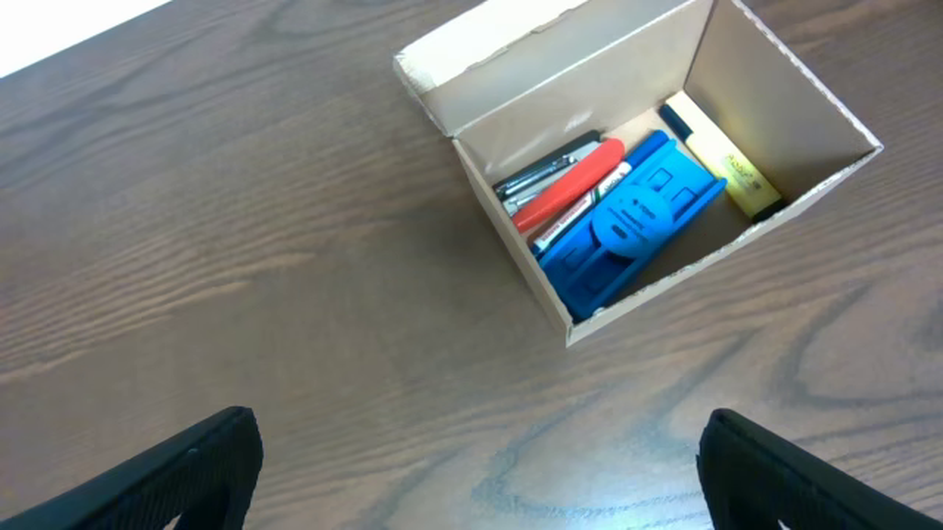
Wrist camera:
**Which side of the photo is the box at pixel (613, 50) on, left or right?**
Right.

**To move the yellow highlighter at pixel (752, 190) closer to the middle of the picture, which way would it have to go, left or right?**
Left.

